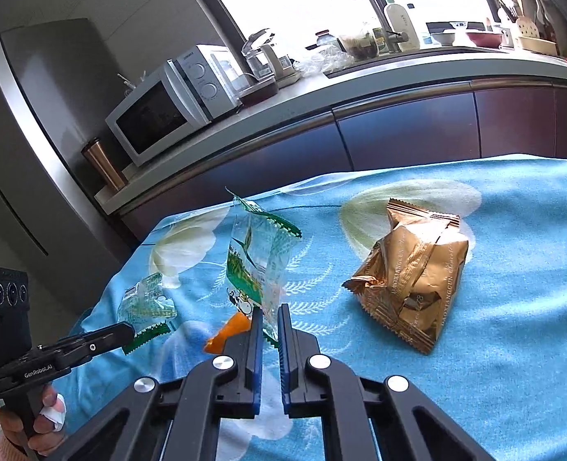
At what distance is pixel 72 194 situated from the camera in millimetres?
593

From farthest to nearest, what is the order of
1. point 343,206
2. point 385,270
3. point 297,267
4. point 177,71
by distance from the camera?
point 177,71 > point 343,206 > point 297,267 > point 385,270

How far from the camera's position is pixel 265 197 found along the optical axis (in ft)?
1.051

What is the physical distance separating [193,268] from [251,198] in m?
0.121

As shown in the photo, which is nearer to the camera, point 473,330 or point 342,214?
point 473,330

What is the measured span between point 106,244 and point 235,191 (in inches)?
19.29

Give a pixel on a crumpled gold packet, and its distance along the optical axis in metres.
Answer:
(410, 284), 0.136 metres

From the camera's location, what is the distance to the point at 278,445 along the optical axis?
10.8 cm

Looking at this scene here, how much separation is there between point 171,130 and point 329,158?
0.519 metres

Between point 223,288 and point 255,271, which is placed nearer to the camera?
point 255,271

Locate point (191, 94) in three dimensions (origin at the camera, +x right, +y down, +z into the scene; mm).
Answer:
(-261, -407, 630)

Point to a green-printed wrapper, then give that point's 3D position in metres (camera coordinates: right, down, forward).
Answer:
(256,255), at (-0.012, 0.011, 0.111)

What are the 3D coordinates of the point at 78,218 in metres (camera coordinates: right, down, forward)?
(-0.649, -0.056, 0.610)

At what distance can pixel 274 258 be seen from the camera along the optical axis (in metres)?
0.108

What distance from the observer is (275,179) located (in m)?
0.587

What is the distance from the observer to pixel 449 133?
17.58 inches

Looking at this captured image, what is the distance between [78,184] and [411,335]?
3.038 feet

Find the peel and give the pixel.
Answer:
(227, 332)

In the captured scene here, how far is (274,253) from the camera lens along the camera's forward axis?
0.107m

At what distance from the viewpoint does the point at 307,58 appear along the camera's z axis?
30.53 inches
